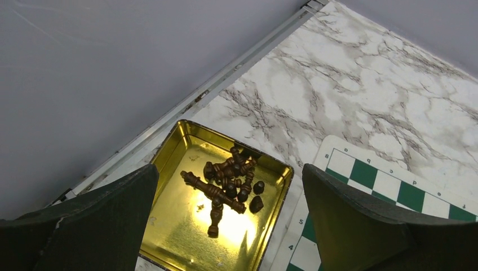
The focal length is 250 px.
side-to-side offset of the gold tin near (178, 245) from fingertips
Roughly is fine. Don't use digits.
three inches left
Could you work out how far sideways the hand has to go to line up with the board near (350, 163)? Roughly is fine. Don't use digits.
seven inches right
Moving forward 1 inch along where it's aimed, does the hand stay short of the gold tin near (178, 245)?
no
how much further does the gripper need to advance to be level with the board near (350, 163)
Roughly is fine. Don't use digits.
five inches
